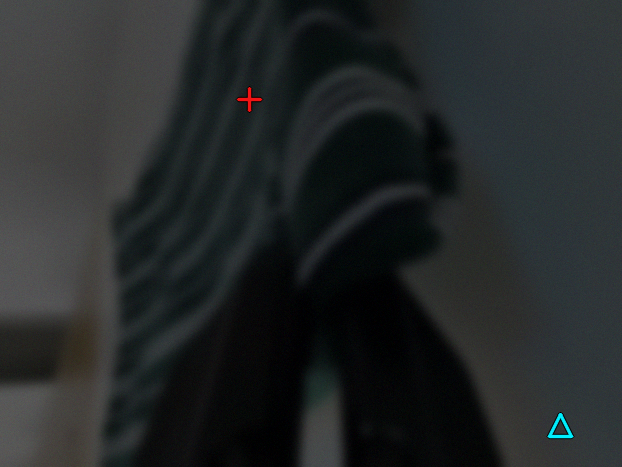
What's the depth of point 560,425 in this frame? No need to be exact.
The camera is separated from point 560,425 by 9 centimeters.
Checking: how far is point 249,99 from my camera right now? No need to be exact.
The estimated depth of point 249,99 from the camera is 19 centimeters.
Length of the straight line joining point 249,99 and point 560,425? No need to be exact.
The distance from point 249,99 to point 560,425 is 17 centimeters.
